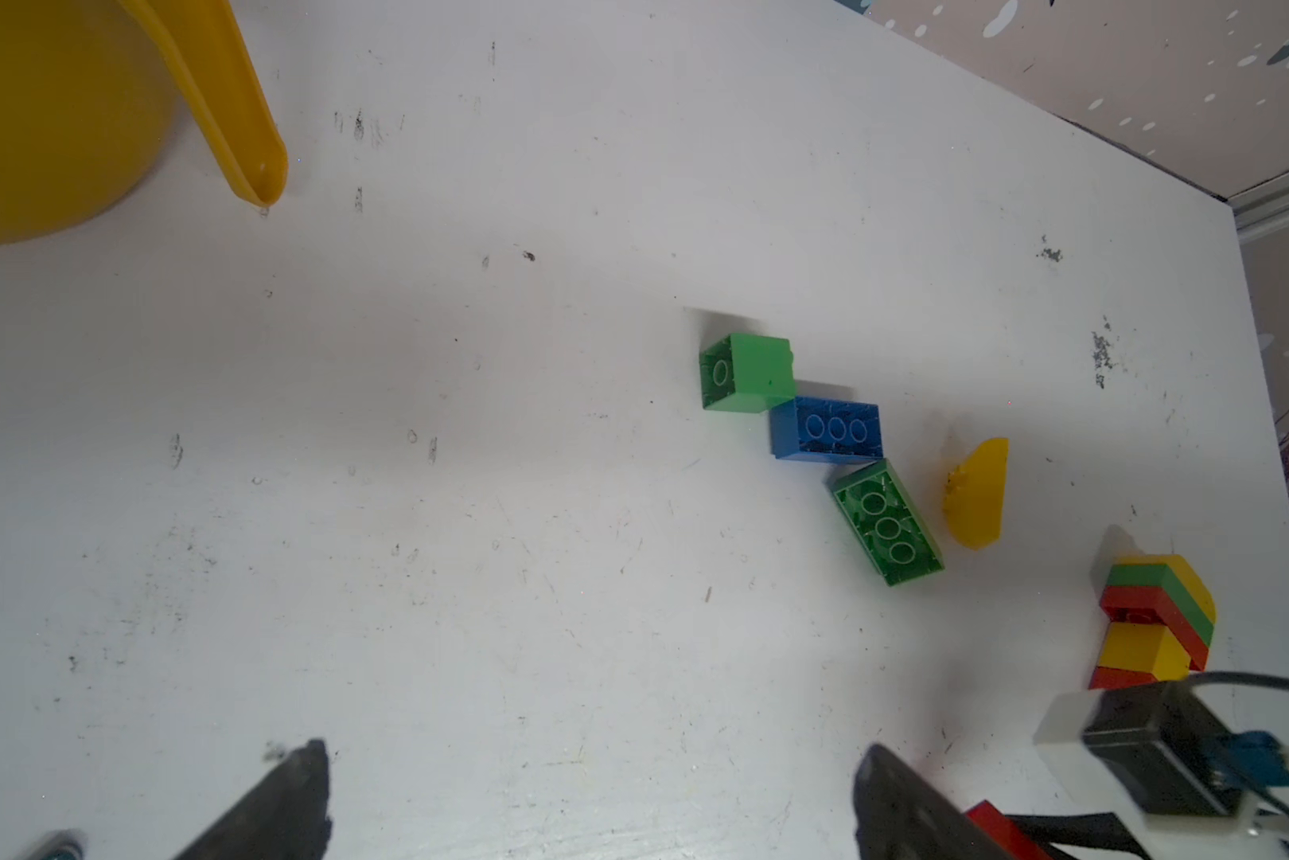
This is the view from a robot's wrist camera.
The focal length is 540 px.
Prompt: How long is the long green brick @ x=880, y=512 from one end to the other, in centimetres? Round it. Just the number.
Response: 7

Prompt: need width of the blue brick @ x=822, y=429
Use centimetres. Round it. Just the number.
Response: 3

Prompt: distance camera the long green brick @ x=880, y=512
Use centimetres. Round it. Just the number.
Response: 31

